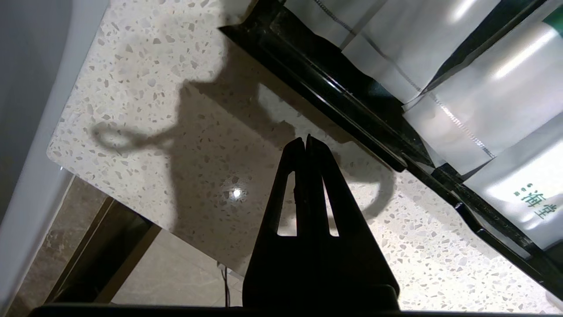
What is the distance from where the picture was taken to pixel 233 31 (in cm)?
14.0

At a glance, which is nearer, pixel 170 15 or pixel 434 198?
pixel 170 15

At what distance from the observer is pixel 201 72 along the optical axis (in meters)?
0.151

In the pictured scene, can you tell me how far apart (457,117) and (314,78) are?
0.068 metres

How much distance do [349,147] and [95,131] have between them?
0.494ft

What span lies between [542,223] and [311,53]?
0.151 m

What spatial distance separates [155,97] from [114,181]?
67mm

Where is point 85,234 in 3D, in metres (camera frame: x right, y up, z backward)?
(-0.383, -0.141, -0.558)

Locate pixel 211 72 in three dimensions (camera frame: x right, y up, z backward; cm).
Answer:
(-3.6, 4.8, -15.1)

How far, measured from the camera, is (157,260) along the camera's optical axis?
142.6 centimetres

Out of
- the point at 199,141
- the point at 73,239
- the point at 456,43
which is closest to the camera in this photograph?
the point at 456,43

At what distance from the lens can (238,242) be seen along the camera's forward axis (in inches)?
7.80

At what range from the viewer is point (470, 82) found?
12.3 cm

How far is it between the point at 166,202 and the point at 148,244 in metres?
1.220

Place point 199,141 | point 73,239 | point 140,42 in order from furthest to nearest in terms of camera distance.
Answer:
point 73,239
point 199,141
point 140,42

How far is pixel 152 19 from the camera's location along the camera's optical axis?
14.2 cm

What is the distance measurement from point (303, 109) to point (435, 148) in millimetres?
68

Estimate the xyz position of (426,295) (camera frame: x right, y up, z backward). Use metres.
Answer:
(0.106, -0.096, -0.206)

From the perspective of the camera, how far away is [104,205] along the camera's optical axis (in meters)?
0.545

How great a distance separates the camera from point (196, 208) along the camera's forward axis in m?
0.189

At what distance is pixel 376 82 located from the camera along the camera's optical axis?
136mm

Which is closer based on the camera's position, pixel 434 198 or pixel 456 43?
pixel 456 43

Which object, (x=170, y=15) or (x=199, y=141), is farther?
(x=199, y=141)
